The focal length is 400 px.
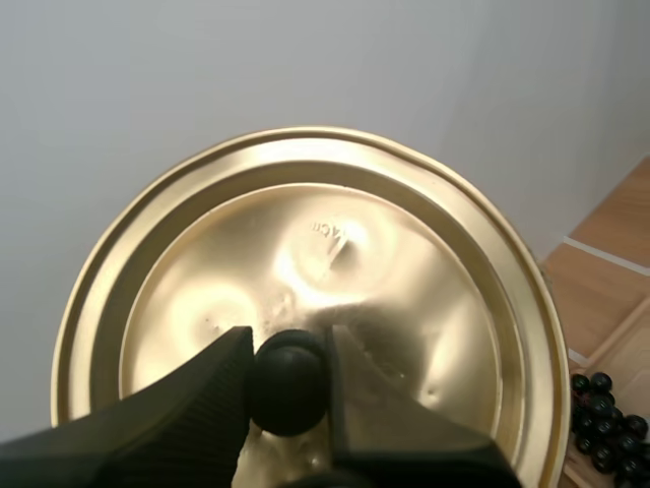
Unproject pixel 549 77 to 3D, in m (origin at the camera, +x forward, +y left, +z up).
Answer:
(0.471, -0.263, 0.197)

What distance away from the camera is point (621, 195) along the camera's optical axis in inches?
25.48

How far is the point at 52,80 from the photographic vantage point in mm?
232

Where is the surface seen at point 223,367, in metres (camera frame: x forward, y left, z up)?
(0.095, 0.026, -0.031)

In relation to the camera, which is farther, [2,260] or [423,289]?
[2,260]

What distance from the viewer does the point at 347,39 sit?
0.318m

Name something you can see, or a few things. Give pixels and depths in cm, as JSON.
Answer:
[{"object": "lid", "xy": [306, 295], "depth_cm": 13.9}]

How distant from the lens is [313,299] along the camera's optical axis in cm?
13.9

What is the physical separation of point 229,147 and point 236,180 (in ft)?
0.039

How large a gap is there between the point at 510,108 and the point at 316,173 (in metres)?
0.403

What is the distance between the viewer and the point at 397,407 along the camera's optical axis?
71 millimetres

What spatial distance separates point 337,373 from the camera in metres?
0.089

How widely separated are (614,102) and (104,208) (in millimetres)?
665

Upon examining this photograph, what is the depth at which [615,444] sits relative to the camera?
40.7 cm

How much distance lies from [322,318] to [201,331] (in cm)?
4.4

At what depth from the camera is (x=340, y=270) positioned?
14.0 centimetres

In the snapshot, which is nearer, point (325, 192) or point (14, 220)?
point (325, 192)
